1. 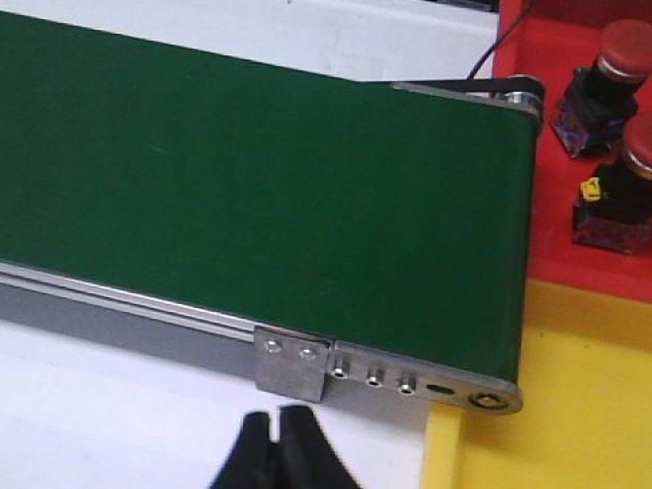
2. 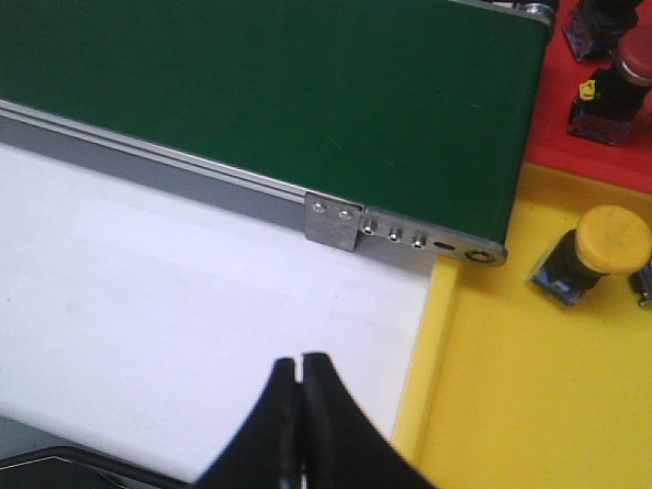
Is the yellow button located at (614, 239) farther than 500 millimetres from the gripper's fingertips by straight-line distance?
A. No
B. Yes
A
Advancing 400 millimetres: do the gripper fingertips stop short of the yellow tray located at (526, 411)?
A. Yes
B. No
B
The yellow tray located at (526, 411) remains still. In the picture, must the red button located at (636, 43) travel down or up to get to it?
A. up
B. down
B
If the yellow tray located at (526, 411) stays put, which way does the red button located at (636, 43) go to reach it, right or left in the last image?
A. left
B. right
A
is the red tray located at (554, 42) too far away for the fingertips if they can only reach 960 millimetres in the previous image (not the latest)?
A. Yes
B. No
B
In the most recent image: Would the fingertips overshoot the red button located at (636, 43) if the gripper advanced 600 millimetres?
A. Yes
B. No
A
